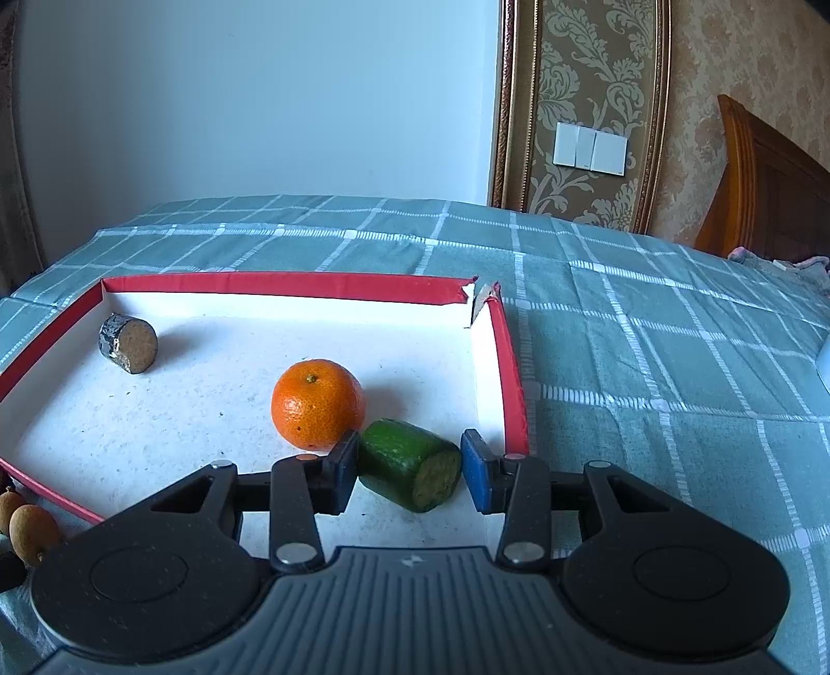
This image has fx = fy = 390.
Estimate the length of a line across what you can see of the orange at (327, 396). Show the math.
True span ≈ 4.2 cm
Edge pixels: (276, 430), (355, 378)
Apparent span = √((355 - 276)² + (430 - 378)²) = 95 px
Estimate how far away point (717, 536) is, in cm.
4.8
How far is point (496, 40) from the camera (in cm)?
54.8
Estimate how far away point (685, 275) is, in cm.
36.8
